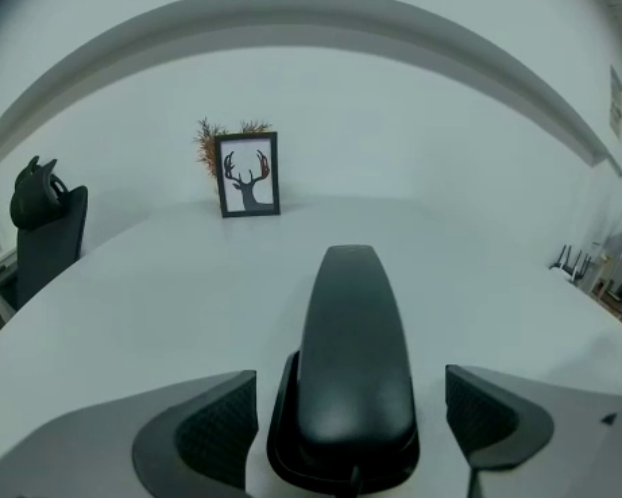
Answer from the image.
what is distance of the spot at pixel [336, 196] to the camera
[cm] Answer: 73.0
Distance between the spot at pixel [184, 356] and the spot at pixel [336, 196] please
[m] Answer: 0.678
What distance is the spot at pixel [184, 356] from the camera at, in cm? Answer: 13.7
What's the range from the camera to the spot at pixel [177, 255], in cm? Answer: 30.7
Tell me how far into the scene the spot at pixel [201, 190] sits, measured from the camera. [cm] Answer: 71.7
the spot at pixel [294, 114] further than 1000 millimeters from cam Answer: no
